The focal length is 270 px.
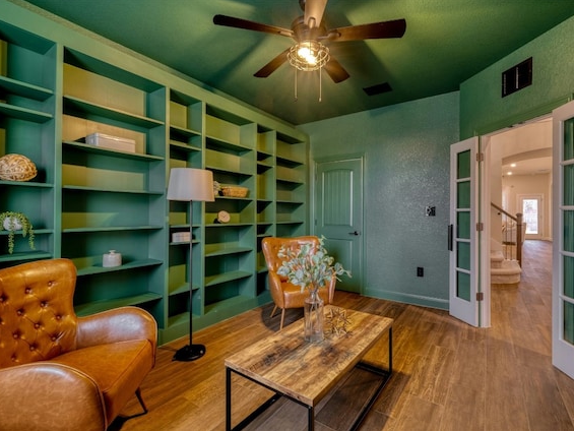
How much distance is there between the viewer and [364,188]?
13.1 ft

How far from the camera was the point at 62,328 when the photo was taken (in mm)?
1660

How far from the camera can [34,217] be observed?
2.07 m

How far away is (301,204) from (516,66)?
119 inches

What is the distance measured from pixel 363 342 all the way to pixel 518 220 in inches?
235

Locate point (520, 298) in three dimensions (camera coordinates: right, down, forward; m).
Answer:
(3.41, 1.21, 3.75)

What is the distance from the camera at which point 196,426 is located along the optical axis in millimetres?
1555

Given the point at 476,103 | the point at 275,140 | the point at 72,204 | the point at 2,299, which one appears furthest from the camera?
the point at 275,140

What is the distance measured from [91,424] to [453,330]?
302 cm

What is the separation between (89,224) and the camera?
93.9 inches

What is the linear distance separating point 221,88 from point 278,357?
10.1 feet

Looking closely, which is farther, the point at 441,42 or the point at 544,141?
the point at 544,141

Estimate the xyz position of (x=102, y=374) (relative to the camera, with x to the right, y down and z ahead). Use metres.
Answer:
(-0.89, 0.77, 1.33)

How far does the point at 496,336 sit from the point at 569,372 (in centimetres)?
66

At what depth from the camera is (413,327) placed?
2.81 m

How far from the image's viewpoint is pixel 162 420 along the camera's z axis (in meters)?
1.61

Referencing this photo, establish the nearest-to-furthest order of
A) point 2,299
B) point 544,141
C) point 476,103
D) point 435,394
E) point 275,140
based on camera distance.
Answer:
1. point 2,299
2. point 435,394
3. point 476,103
4. point 275,140
5. point 544,141

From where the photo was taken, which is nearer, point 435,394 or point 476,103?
point 435,394

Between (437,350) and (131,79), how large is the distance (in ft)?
12.1

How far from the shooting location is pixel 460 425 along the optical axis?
4.88ft

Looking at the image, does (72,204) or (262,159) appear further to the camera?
(262,159)

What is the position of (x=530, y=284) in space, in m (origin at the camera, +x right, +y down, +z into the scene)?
(4.23, 1.18, 4.44)

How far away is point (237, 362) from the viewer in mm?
1383
